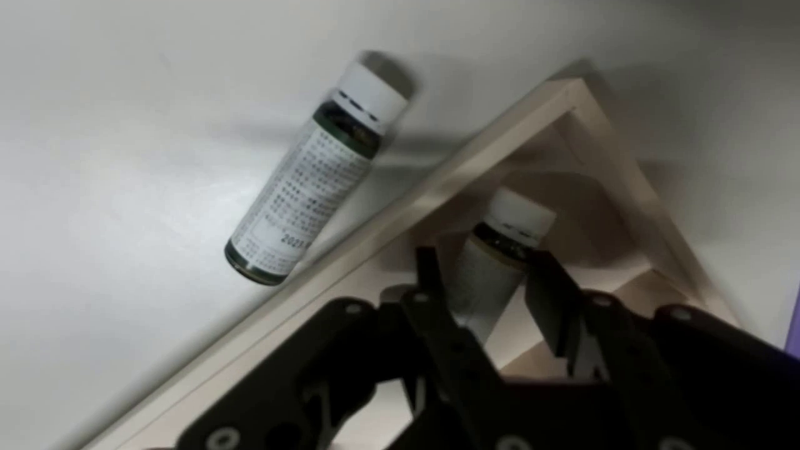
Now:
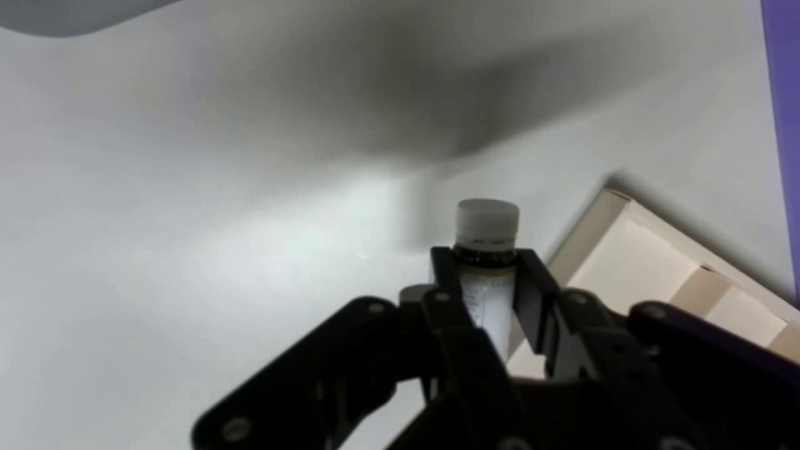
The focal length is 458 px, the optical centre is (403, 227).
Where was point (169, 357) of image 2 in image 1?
out of view
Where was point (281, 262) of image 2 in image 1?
out of view
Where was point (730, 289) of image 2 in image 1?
hidden
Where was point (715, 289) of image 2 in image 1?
hidden
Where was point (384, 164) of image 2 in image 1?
out of view
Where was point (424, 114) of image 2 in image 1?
out of view
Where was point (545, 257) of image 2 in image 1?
[441, 171]
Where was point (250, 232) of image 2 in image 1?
out of view
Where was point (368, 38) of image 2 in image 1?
out of view
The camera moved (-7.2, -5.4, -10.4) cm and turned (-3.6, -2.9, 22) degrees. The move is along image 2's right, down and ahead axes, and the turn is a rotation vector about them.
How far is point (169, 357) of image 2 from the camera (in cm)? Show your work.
In image 1: out of view, so can't triangulate
Depth by eye ≈ 25.9 cm
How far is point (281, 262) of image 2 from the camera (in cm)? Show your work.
In image 1: out of view, so can't triangulate
Depth by eye ≈ 24.9 cm
